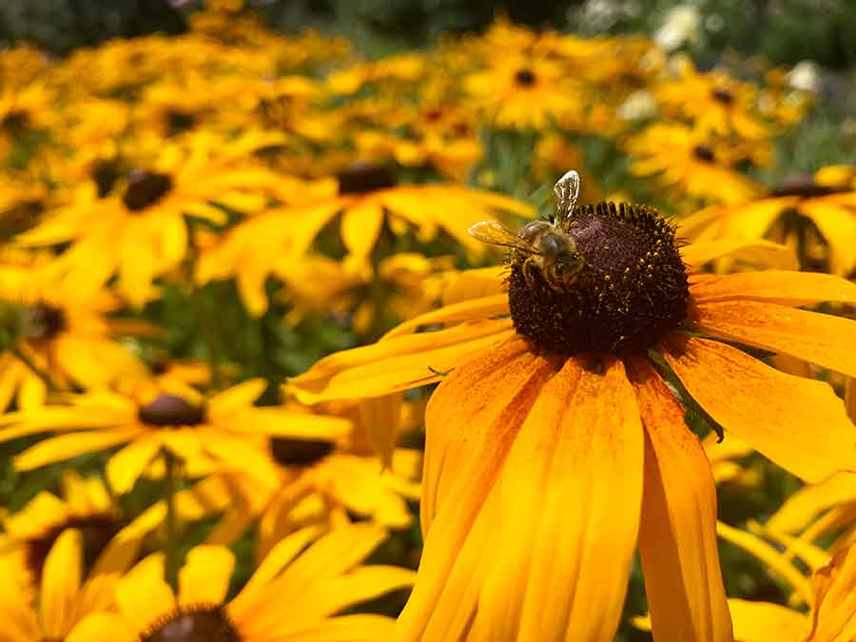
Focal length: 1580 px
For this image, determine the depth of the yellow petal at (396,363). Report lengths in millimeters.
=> 204 mm.
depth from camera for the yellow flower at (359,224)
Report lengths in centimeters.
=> 31.6 cm.
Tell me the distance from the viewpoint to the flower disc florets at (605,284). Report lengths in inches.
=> 7.7 in.
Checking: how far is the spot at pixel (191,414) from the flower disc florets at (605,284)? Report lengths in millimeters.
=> 108 mm.
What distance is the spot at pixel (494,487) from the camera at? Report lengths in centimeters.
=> 18.1 cm.
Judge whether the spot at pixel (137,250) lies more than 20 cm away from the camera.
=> Yes.
